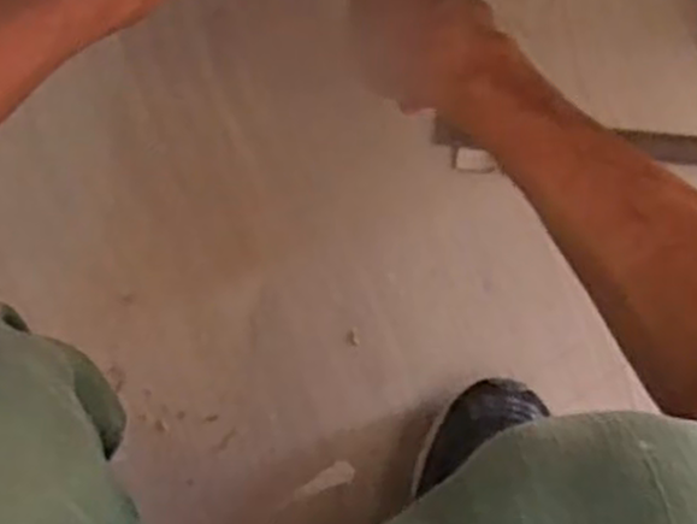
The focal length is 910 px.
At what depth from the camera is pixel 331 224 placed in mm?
588

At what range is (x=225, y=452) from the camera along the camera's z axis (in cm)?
59.7

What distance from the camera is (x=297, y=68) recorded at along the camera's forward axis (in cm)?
58.5

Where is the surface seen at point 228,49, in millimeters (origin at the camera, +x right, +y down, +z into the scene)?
(-77, -136, 584)

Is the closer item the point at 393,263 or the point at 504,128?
the point at 504,128

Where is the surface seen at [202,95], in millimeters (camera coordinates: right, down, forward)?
(-93, -106, 584)

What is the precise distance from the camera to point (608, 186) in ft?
1.14

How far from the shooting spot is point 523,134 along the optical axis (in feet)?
1.21

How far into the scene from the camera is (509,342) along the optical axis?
0.59 m

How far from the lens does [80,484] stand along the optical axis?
0.26m

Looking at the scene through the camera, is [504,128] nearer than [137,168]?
Yes

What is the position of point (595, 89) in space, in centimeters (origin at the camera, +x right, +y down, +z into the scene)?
(16.2, -11.3, 58.7)

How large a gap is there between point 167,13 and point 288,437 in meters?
0.28

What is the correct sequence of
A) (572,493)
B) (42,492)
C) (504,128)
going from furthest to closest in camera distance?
(504,128), (42,492), (572,493)

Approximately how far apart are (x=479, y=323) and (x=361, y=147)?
13.9cm

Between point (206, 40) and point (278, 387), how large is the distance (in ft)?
0.75

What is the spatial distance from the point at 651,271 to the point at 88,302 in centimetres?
38.1

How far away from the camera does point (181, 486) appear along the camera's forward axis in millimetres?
597

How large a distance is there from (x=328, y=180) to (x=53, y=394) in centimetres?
34.7

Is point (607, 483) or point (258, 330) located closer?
point (607, 483)

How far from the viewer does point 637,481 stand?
186mm

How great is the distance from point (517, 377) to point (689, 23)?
0.26 metres

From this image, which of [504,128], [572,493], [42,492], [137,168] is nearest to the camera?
[572,493]
